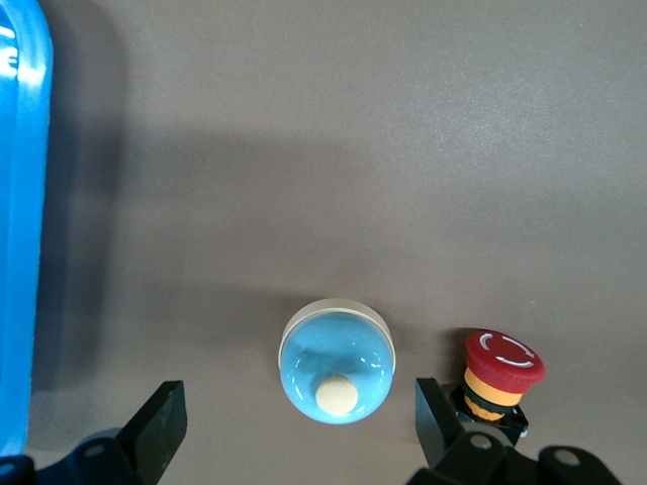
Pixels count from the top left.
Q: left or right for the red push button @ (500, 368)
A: right
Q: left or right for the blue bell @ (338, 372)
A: right
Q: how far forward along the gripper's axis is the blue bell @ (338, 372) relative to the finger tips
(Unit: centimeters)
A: approximately 2.2 cm
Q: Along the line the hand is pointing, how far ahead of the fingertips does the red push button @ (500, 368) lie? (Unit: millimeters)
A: approximately 21 mm
